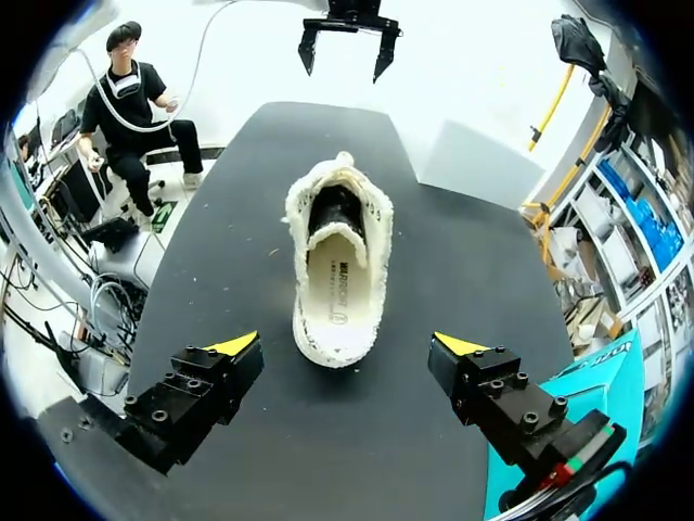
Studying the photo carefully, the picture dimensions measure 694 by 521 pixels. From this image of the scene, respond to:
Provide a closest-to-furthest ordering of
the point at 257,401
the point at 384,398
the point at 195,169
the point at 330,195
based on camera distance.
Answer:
1. the point at 257,401
2. the point at 384,398
3. the point at 330,195
4. the point at 195,169

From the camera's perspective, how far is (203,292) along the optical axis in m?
0.21

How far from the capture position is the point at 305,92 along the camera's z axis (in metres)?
1.21

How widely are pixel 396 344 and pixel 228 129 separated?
1.86 metres

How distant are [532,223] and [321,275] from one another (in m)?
2.16

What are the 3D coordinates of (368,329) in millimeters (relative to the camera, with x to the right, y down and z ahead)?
(16, 59, 183)

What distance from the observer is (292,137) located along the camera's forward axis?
0.43 m

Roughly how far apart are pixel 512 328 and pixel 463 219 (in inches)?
8.08

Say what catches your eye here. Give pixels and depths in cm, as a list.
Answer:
- sneaker (337, 262): 23.2 cm

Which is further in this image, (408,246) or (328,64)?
(328,64)

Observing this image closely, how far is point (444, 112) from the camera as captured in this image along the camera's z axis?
30.0 centimetres

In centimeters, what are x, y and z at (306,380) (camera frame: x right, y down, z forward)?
(-3.9, 11.2, 18.7)

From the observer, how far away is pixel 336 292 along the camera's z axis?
8.48 inches

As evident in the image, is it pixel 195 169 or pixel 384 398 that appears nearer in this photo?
pixel 384 398

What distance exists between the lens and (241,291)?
224 millimetres

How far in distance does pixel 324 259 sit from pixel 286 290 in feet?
0.17

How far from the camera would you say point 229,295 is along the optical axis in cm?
21.8

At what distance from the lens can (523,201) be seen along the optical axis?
0.42m
